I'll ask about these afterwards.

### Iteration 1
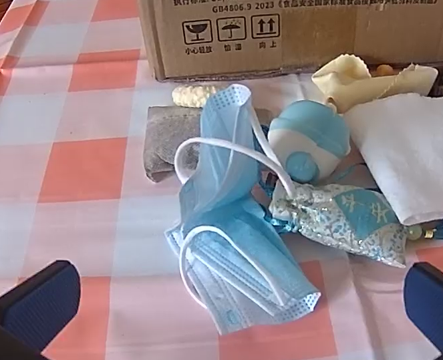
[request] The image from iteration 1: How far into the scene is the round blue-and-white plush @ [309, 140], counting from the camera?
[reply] 27.1cm
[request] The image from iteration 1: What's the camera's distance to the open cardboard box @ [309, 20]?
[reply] 34.2cm

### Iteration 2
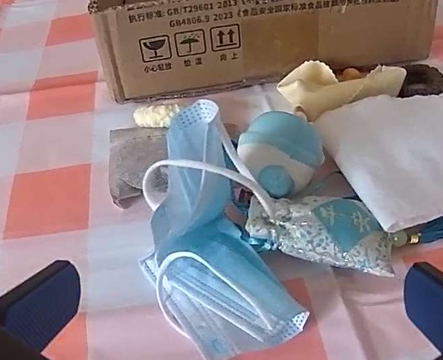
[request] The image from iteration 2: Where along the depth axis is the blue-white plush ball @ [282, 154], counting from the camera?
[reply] 26.1cm
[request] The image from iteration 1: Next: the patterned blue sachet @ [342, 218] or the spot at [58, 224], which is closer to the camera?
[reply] the patterned blue sachet @ [342, 218]

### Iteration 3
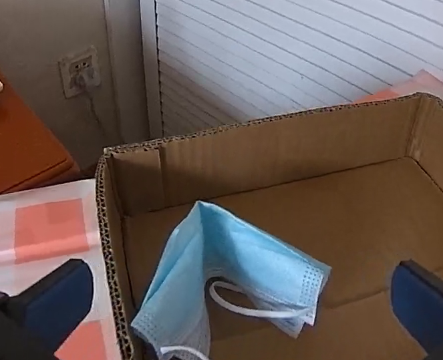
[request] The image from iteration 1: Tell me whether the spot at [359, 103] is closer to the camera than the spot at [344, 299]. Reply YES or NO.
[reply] NO
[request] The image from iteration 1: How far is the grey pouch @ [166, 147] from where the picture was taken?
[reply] 30.7cm
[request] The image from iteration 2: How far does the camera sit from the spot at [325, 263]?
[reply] 25.3cm
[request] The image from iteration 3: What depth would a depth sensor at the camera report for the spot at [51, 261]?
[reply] 33.8cm
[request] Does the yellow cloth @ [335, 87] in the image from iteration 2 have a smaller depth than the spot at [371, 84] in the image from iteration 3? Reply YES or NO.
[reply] YES
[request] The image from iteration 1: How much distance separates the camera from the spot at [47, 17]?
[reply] 47.1cm
